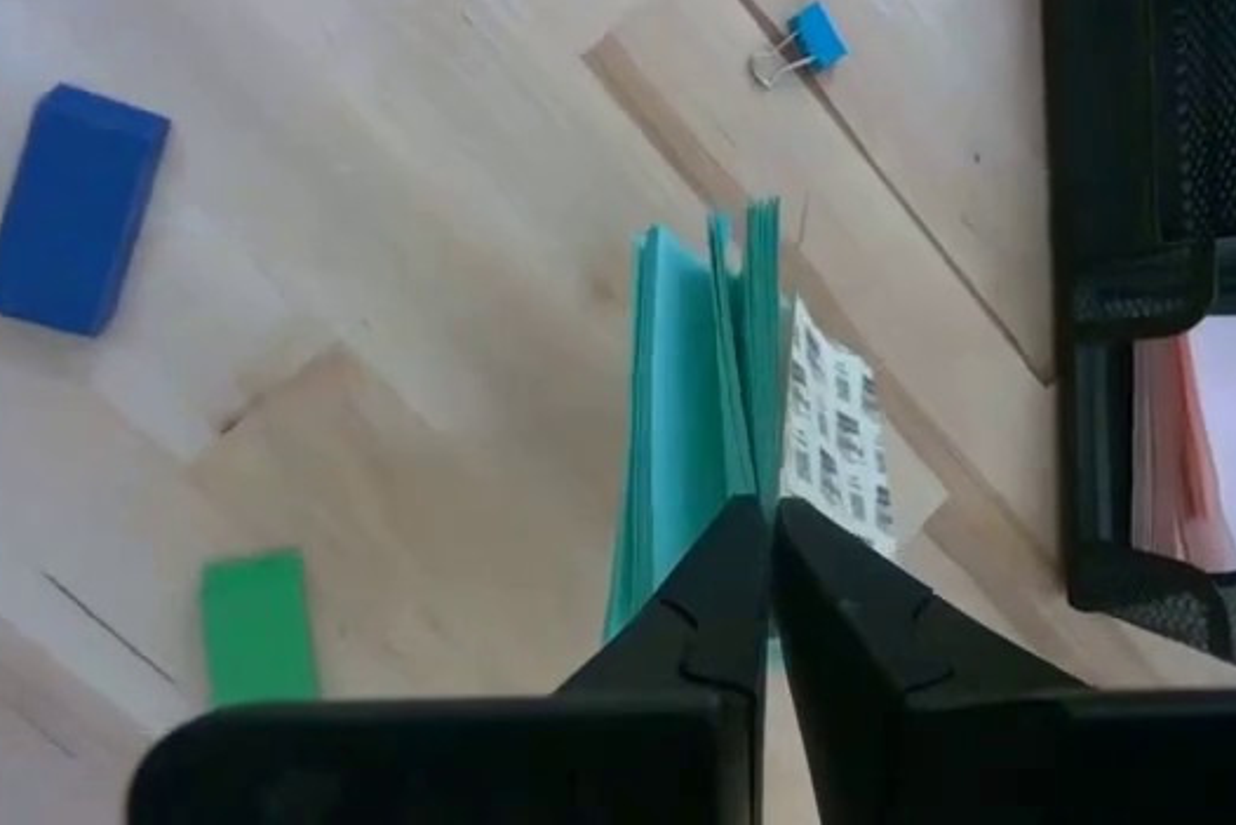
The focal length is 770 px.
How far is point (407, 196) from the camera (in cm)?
18.0
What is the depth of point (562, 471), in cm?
19.1
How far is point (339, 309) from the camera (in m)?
0.177
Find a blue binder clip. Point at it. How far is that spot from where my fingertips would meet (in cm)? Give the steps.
Where the fingertips would meet: pixel (786, 529), depth ≈ 10.9 cm
Blue binder clip: pixel (818, 50), depth ≈ 20.0 cm
Forward = object depth - fingertip depth = 20.0 - 10.9 = 9.1 cm
Right of the fingertips ≈ 1.7 cm
Down from the fingertips ≈ -11.0 cm
Total distance = sqrt(forward^2 + right^2 + down^2) = sqrt(9.1^2 + 1.7^2 + (-11.0)^2) = 14.4 cm
